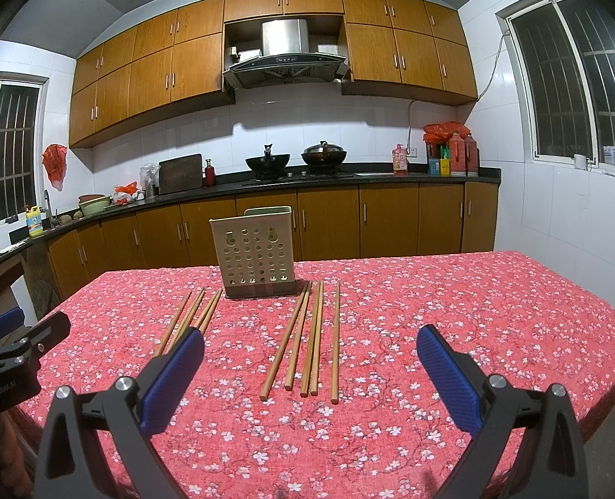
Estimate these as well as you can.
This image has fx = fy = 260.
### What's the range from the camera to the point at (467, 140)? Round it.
165 centimeters.

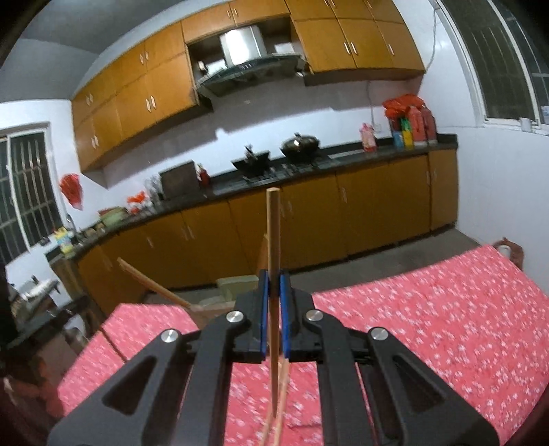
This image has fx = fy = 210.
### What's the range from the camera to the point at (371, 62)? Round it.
120 centimeters.

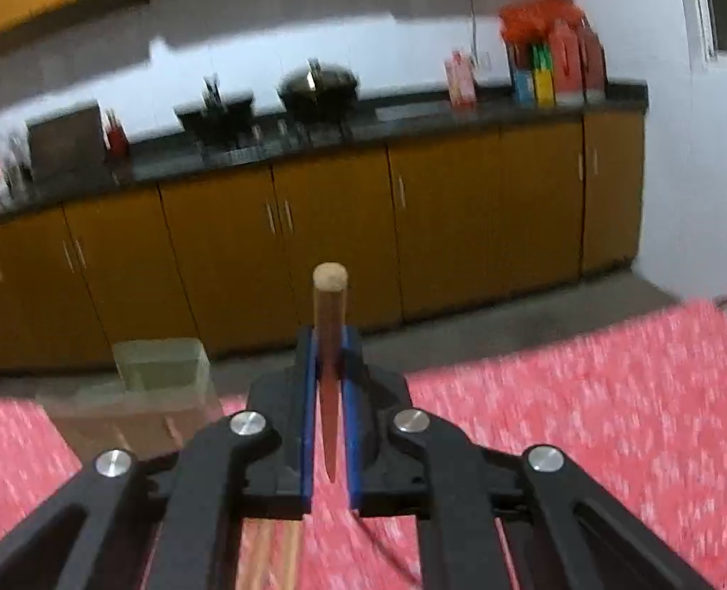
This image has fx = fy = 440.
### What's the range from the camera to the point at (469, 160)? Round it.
142 centimeters.

